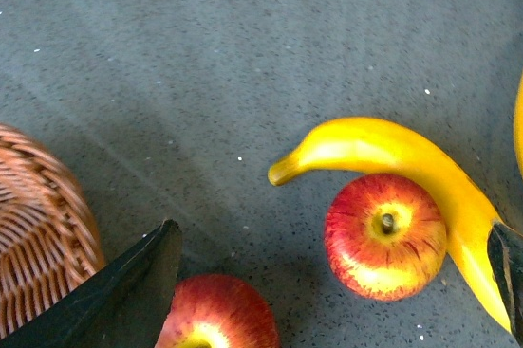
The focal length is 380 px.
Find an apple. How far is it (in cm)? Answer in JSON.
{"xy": [384, 224], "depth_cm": 20.3}
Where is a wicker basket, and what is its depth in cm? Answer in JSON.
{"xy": [46, 248], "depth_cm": 24.9}
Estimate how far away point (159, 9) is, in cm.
36.2
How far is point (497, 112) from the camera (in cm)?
29.1
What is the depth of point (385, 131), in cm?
24.9
